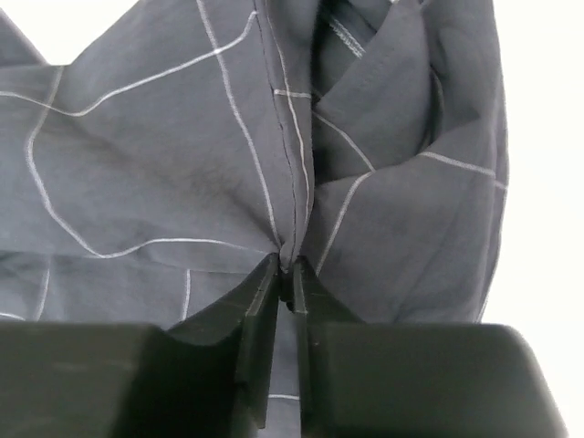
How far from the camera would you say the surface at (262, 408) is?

8.8 cm.

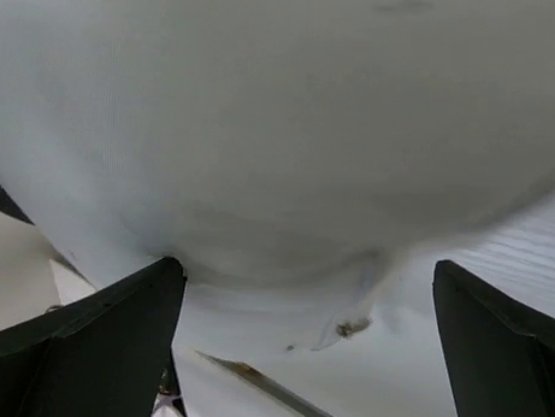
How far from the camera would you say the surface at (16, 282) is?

80.6 cm.

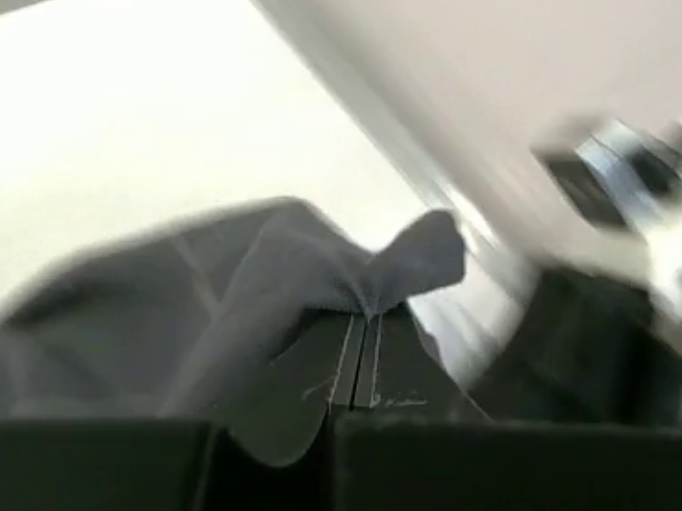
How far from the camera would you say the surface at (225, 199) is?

71.7 cm.

